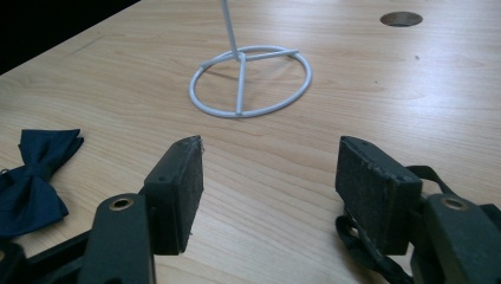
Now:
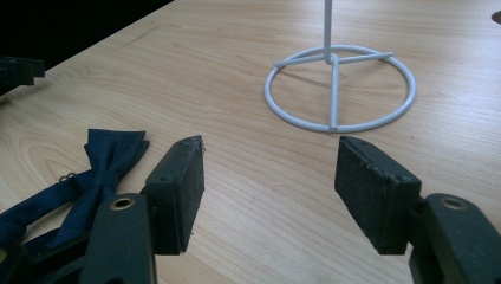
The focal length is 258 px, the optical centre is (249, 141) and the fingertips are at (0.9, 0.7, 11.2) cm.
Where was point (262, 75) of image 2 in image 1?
[190, 74]
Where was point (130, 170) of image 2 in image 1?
[64, 164]
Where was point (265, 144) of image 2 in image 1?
[183, 132]
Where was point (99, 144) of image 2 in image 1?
[32, 143]
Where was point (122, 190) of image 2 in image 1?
[56, 180]
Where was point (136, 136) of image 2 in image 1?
[70, 134]
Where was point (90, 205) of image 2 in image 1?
[18, 192]
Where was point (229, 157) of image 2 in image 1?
[153, 145]
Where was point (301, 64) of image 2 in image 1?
[222, 63]
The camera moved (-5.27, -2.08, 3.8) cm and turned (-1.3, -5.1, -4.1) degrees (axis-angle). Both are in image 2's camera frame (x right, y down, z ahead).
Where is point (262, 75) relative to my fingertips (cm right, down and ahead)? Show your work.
In image 1: (190, 74)
Lens distortion: small
Corrected for the turn = (190, 74) rotated by (1.3, 5.1, 4.1) degrees = (219, 66)
Parallax in x = 219 - 262 = -43 px
Pixels from centre = 219 - 249 = -30 px
Depth = (focal length × move right - pixels from centre × move ahead) / parallax = (258 × (-5.27) - (-30) × 3.8) / (-43) = (-1359.66 - (-114)) / (-43) = -1245.66 / (-43) = 29.0 cm
Right of the camera = (x - centre x) × depth / focal length = (262 - 249) × 29.0 / 258 = 1.5 cm
Down from the camera = (y - centre y) × depth / focal length = (75 - 141) × 29.0 / 258 = -7.4 cm
Offset = (right, down, depth) - fingertips = (1.5, -7.4, 29.0) - (0.9, 0.7, 11.2) = (0.6, -8.1, 17.8) cm
Between the fingers? no
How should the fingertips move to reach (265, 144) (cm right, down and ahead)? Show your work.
In image 1: (183, 132)
Lens distortion: small
Corrected for the turn = (183, 132) rotated by (1.3, 5.1, 4.1) degrees = (208, 123)
Parallax in x = 208 - 265 = -57 px
Pixels from centre = 208 - 249 = -41 px
Depth = (focal length × move right - pixels from centre × move ahead) / parallax = (258 × (-5.27) - (-41) × 3.8) / (-57) = (-1359.66 - (-155.8)) / (-57) = -1203.86 / (-57) = 21.1 cm
Right of the camera = (x - centre x) × depth / focal length = (265 - 249) × 21.1 / 258 = 1.3 cm
Down from the camera = (y - centre y) × depth / focal length = (144 - 141) × 21.1 / 258 = 0.2 cm
Offset = (right, down, depth) - fingertips = (1.3, 0.2, 21.1) - (0.9, 0.7, 11.2) = (0.4, -0.5, 9.9) cm
Between the fingers? no
